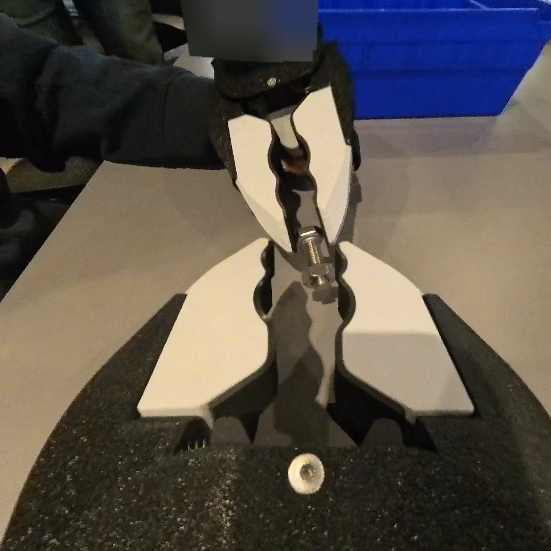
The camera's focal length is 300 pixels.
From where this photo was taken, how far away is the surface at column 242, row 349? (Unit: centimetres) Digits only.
7.7
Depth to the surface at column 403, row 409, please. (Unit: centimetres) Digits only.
6.0
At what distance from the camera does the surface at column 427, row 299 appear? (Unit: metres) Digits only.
0.086
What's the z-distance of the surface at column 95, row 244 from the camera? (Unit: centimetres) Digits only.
23.9
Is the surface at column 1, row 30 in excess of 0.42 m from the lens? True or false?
False
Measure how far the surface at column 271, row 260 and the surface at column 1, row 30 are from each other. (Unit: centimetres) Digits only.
31.4
